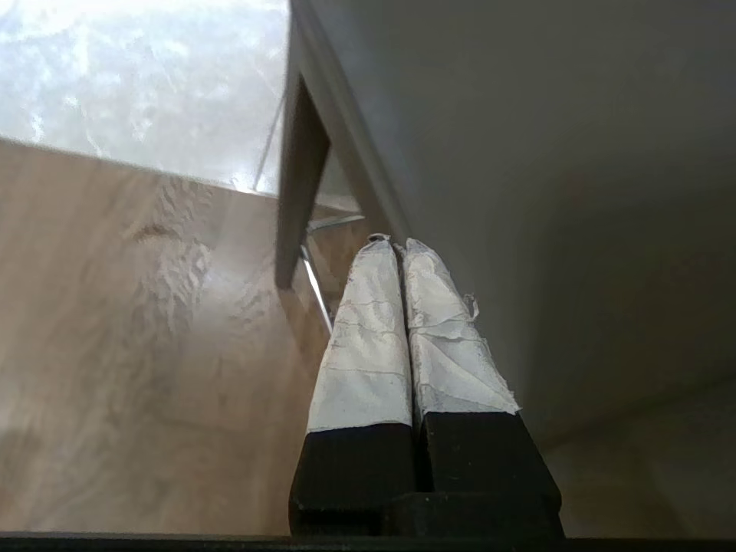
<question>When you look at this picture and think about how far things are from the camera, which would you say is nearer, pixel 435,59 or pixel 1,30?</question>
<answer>pixel 435,59</answer>
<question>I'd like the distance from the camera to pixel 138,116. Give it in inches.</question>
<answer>38.9</answer>
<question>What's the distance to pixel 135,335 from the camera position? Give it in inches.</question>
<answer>32.3</answer>
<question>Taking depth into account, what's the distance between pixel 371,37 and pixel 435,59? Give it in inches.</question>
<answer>2.0</answer>
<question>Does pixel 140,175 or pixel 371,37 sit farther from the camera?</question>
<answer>pixel 140,175</answer>
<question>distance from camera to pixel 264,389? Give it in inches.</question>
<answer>32.3</answer>
